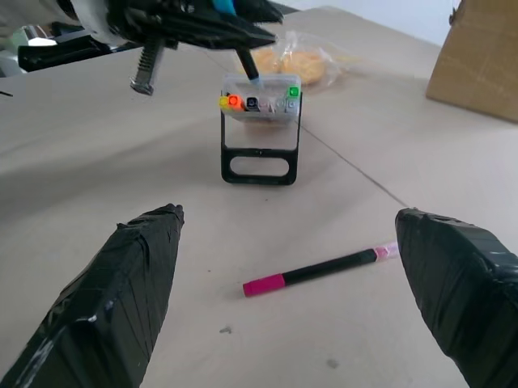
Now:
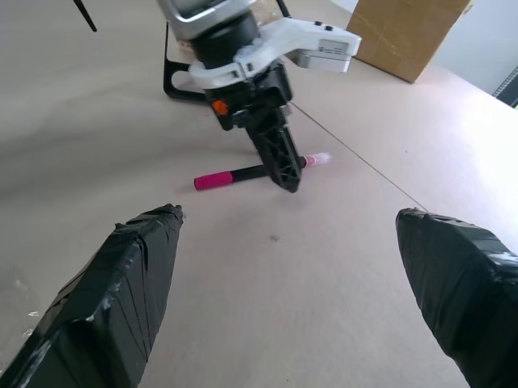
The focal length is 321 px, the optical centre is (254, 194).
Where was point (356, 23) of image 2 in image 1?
[444, 67]
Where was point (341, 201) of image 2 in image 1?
hidden
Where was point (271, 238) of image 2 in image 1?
[329, 364]
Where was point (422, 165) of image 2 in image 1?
out of view
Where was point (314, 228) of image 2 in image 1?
[384, 350]
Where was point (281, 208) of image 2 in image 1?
[341, 321]
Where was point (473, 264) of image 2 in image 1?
on the gripper
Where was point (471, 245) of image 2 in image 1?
on the gripper
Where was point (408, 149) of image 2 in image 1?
out of view
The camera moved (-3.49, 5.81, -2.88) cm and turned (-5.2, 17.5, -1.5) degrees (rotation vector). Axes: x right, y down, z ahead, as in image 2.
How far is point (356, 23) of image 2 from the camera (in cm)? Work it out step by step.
Match in image 1: (444, 67)
Lens distortion: small
Without the rotation = (444, 67) rotated by (5.2, -17.5, 1.5) degrees = (336, 53)
Disparity in y = 53 - 23 = 30 px
Pixels from centre = 53 - 194 = -141 px
Depth = (focal length * move down - pixels from centre * move ahead) / disparity = (321 * 5.81 - (-141) * (-2.88)) / 30 = (1865.01 - 406.08) / 30 = 1458.93 / 30 = 48.6 cm
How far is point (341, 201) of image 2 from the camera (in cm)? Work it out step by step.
Match in image 1: hidden, so can't triangulate
Estimated depth: about 29.7 cm
